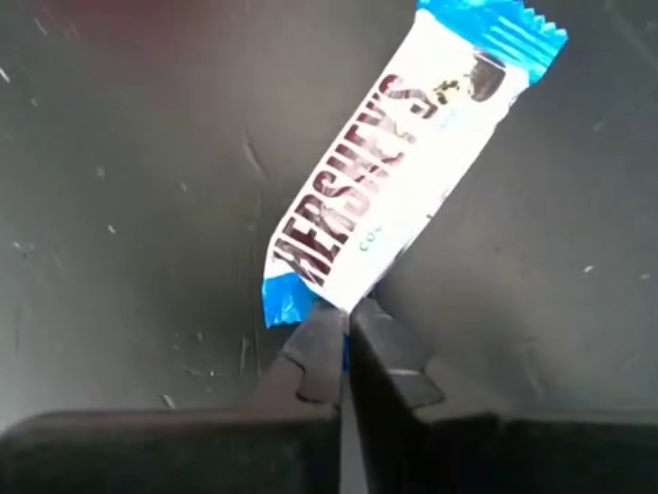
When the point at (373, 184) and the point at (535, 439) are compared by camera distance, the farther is the point at (373, 184).
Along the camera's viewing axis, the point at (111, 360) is 5.0 in out.
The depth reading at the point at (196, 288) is 5.0 in.
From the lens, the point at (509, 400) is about 5.1 in away.
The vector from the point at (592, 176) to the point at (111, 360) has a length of 5.9 in.
